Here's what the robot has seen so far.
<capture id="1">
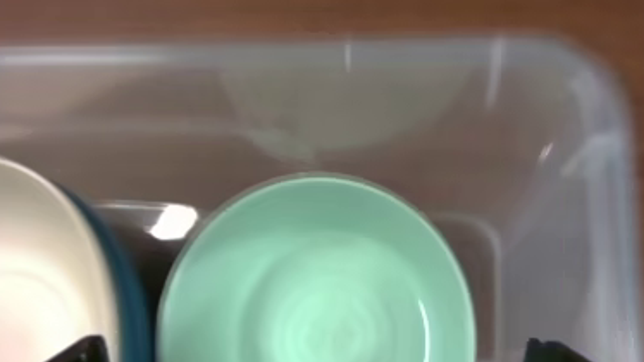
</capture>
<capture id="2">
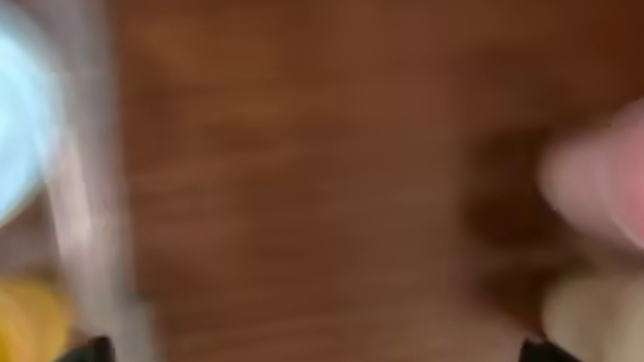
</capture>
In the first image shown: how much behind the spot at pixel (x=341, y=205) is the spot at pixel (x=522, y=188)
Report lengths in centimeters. about 5.6 cm
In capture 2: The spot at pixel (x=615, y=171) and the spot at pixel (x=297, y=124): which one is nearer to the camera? the spot at pixel (x=615, y=171)
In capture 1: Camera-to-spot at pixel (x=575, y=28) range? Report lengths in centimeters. about 30.0 cm
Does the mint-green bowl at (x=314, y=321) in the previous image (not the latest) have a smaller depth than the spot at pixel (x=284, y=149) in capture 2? yes
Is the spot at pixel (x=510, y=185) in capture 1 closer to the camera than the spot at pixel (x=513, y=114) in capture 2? yes
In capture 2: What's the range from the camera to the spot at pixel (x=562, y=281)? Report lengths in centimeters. about 35.1 cm
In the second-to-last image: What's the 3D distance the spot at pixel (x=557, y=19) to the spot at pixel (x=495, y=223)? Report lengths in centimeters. about 12.2 cm
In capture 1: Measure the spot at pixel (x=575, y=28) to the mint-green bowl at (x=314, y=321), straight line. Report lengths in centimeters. about 21.0 cm
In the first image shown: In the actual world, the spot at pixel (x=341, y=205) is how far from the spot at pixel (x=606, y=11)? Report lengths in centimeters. about 19.7 cm
